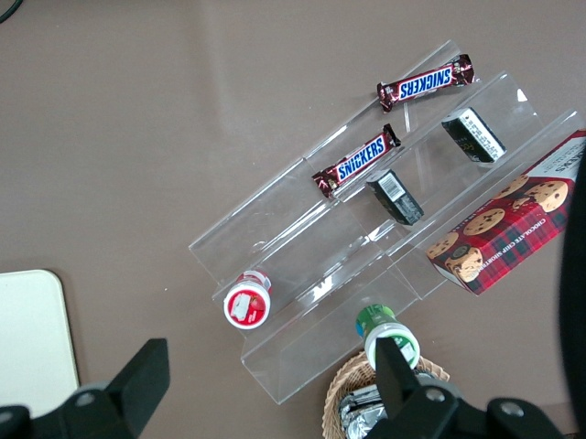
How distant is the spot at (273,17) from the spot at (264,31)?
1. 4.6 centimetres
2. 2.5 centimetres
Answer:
2
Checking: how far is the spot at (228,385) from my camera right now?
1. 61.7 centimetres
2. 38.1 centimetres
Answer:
1
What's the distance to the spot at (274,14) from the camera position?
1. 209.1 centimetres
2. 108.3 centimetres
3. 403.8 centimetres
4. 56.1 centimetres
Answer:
4
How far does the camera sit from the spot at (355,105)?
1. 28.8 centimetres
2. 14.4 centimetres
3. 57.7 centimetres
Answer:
3
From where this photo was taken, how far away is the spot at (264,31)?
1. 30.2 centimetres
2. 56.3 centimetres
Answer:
2
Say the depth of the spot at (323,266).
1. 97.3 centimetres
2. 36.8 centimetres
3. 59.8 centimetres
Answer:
3
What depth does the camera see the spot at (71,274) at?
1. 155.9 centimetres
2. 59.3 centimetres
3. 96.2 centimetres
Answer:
2
